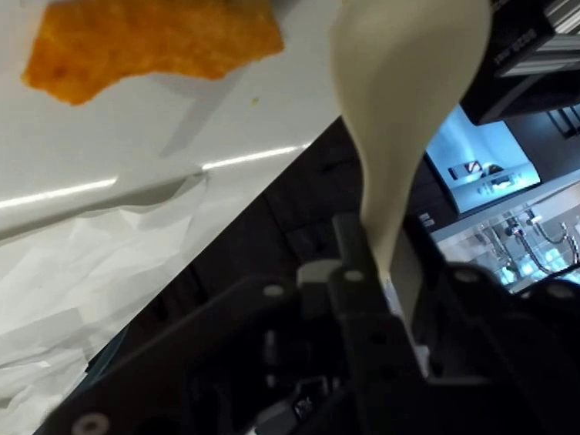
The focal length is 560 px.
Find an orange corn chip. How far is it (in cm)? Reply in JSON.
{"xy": [173, 26], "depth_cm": 11.8}
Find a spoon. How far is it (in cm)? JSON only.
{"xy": [410, 31], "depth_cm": 13.7}
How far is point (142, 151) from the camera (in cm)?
17.4
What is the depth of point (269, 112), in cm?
18.9
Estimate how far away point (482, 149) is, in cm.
207.9
